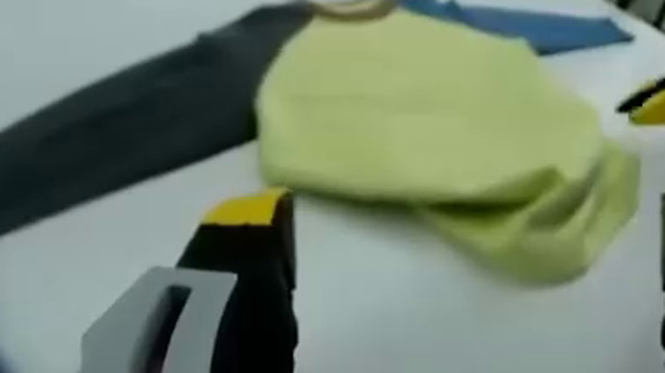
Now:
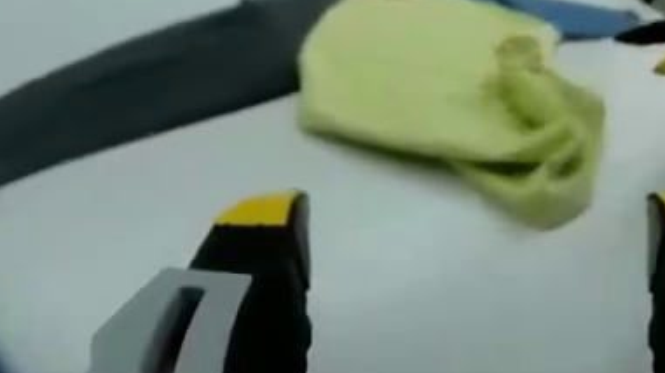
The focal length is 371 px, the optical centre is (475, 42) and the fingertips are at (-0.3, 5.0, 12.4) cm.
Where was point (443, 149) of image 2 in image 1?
[417, 193]
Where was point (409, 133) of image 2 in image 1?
[379, 178]
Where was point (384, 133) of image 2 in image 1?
[352, 179]
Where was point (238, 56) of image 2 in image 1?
[196, 100]
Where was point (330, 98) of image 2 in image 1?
[292, 143]
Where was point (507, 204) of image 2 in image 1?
[491, 252]
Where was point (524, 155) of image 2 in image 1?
[507, 192]
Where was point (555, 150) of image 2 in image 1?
[542, 190]
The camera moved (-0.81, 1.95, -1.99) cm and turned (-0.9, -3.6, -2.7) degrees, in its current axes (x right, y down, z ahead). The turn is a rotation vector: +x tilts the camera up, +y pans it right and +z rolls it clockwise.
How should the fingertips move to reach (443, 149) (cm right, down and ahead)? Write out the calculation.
In image 1: (417, 193)
Lens distortion: too large to triangulate
Depth: about 23.1 cm
Right of the camera: about -2.0 cm
Down from the camera: about 6.9 cm
Offset = (right, down, depth) - fingertips = (-2.0, 6.9, 23.1) - (-0.3, 5.0, 12.4) = (-1.7, 1.9, 10.7) cm
If I closed now, would that point be between the fingertips? no
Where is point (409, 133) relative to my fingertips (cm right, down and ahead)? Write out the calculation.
In image 1: (379, 178)
Lens distortion: too large to triangulate
Depth: about 24.1 cm
Right of the camera: about -4.4 cm
Down from the camera: about 6.1 cm
Offset = (right, down, depth) - fingertips = (-4.4, 6.1, 24.1) - (-0.3, 5.0, 12.4) = (-4.1, 1.1, 11.7) cm
If I closed now, would that point be between the fingertips? no
